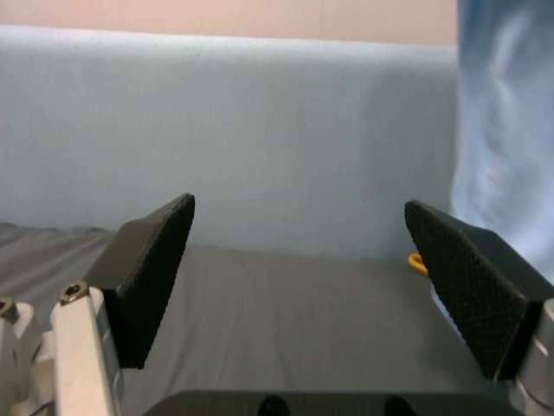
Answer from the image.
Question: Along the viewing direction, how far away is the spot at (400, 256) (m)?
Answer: 0.699m

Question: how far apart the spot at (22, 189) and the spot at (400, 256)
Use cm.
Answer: 97.5cm

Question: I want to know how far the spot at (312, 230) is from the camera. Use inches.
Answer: 27.5in

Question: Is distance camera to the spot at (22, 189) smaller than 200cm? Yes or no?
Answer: Yes

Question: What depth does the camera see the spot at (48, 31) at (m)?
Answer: 0.626m

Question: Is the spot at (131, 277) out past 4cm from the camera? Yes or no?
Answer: Yes

